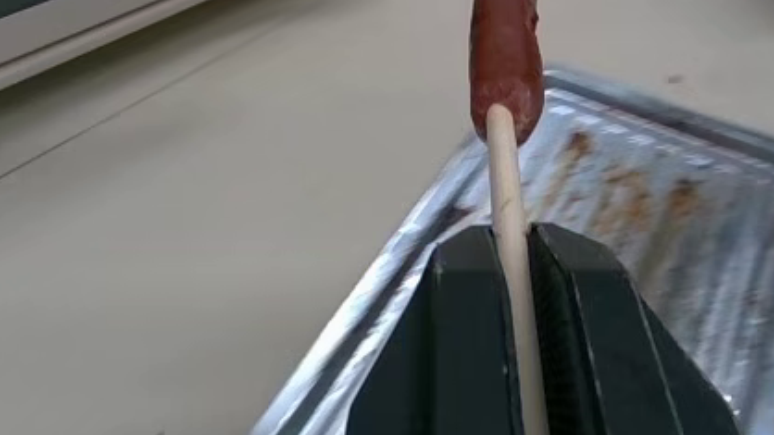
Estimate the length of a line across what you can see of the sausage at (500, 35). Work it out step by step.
Physical span: about 1.2 cm
Edges: (471, 36), (534, 34)
Span in the image = sqrt((534 - 471)^2 + (36 - 34)^2) = 63 px
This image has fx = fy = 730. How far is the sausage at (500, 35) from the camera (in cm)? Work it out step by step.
Distance from the camera = focal length * physical span / span in the image = 730 * 1.2 / 63 = 13.9 cm
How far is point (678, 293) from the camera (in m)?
0.26
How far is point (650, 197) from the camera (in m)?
0.29
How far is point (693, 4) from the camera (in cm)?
41.0
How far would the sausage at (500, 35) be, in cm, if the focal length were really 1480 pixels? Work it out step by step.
Distance from the camera = focal length * physical span / span in the image = 1480 * 1.2 / 63 = 28.2 cm
